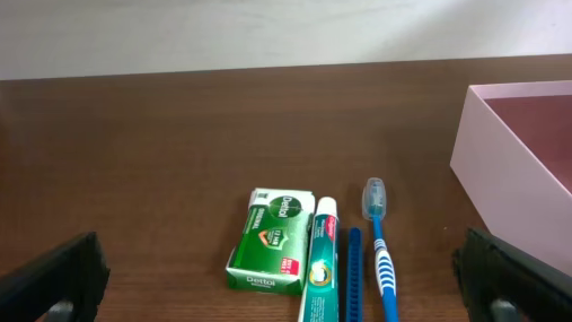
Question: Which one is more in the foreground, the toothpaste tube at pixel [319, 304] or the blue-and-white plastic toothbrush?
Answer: The toothpaste tube, I think.

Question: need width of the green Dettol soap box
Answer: I'd estimate 5.1 centimeters.

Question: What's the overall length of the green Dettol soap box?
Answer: Probably 8.4 centimeters.

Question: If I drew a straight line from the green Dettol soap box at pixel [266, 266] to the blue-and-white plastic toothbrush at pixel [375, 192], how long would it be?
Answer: It comes to 12.0 centimeters.

